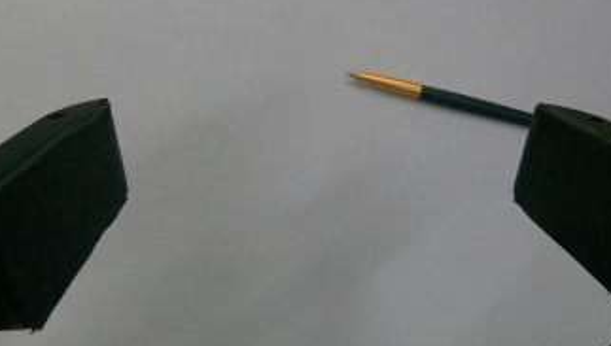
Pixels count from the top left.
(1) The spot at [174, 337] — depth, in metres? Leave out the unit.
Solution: 0.161
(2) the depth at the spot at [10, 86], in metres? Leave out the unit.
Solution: 0.213
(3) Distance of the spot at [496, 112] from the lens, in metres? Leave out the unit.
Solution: 0.218
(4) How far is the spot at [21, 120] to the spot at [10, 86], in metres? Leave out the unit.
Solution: 0.026
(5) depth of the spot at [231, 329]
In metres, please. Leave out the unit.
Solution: 0.164
